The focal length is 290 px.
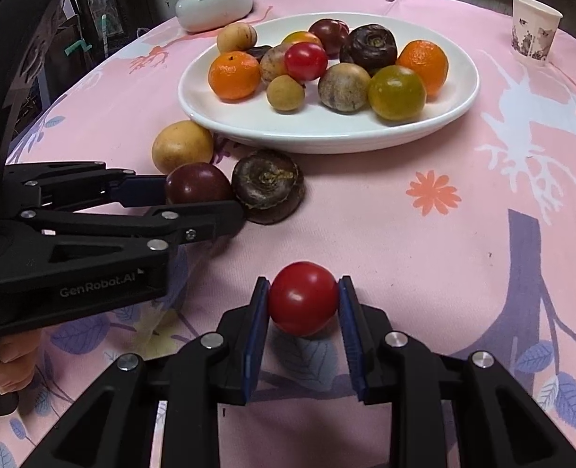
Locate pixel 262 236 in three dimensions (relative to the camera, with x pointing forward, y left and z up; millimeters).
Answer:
(159, 14, -1)

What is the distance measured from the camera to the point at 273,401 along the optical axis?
0.372ft

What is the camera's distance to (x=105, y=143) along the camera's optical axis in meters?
0.246

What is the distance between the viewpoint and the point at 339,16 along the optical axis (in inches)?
10.57

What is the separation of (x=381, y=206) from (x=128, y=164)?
0.205 m

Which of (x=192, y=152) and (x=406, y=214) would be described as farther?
(x=192, y=152)

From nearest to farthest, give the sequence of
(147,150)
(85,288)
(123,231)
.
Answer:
(85,288)
(123,231)
(147,150)

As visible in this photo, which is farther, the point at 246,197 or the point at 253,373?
the point at 246,197

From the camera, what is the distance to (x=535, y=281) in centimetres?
11.2

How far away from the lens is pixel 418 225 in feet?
0.478

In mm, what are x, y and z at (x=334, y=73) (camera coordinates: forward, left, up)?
(177, -31, 110)

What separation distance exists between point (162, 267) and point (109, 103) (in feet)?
1.086

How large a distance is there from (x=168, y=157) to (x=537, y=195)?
0.806ft

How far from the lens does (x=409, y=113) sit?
0.163m

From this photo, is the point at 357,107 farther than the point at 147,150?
No

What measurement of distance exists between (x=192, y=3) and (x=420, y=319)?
0.519 m

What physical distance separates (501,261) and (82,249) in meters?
0.184

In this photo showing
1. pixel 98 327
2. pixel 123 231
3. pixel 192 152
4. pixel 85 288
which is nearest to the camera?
pixel 85 288

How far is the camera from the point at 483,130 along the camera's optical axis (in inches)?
6.84

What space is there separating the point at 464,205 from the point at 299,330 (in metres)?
0.117

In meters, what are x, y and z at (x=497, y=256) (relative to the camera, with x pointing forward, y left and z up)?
(0.126, -0.112, -0.014)

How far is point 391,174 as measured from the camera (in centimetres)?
16.7

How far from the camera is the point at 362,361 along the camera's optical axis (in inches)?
2.92
